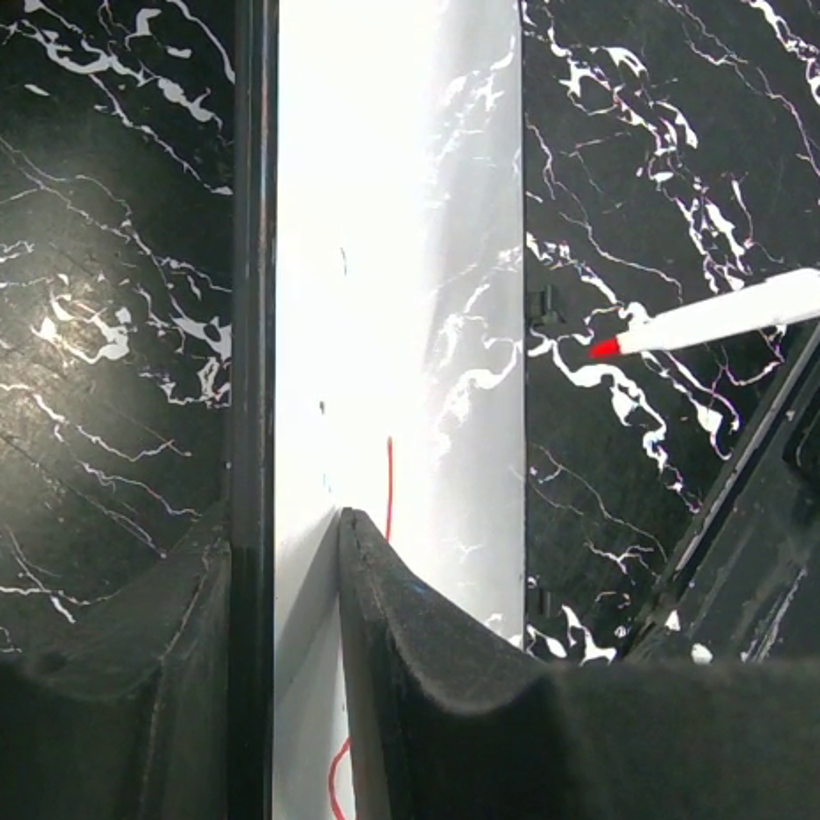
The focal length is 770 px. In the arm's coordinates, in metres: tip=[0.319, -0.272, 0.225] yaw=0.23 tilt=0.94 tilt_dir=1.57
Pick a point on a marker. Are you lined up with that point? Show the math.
Marker: at (817, 290)
Going straight down, the gripper lands at: (288, 522)
Gap right in the picture ≈ 0.092 m
Gap up in the picture ≈ 0.044 m
Picture right, in the arm's axes = (cos(yaw), sin(yaw)) = (cos(0.23), sin(0.23)) = (0.974, 0.228)
Picture up, in the arm's axes = (-sin(yaw), cos(yaw)) = (-0.228, 0.974)
Move = gap right × picture right + gap up × picture up = 0.092 × (0.974, 0.228) + 0.044 × (-0.228, 0.974) = (0.080, 0.064) m
New position = tip + move = (0.319, -0.272) + (0.080, 0.064) = (0.399, -0.208) m
Length of the move = √(0.080² + 0.064²) = 0.102 m
Lined up (within 0.02 m)? 0.102 ≥ 0.02, so no
